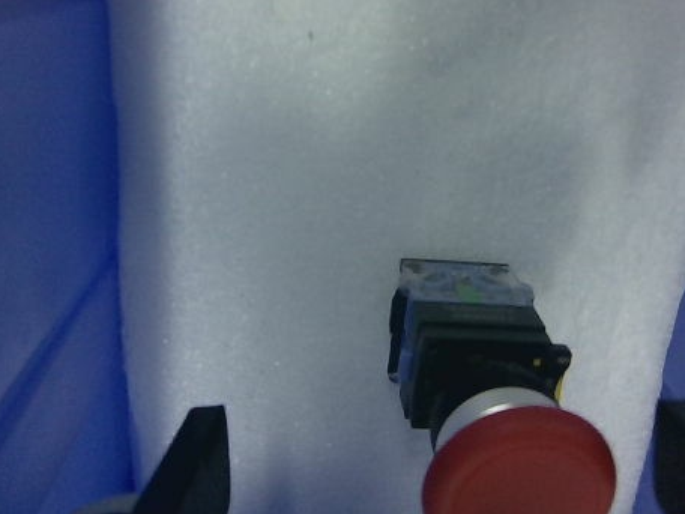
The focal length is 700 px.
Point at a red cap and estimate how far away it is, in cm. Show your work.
Location: (516, 474)
Edges: (431, 460), (613, 460)
Size in pixels = 613 - 431 = 182 px
Actual size ~ 3.5 cm
Depth = focal length * actual size / size in pixels = 700 * 3.5 / 182 = 13.5 cm
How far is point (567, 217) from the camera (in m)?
0.201
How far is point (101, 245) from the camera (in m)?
0.183
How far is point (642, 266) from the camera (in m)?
0.208
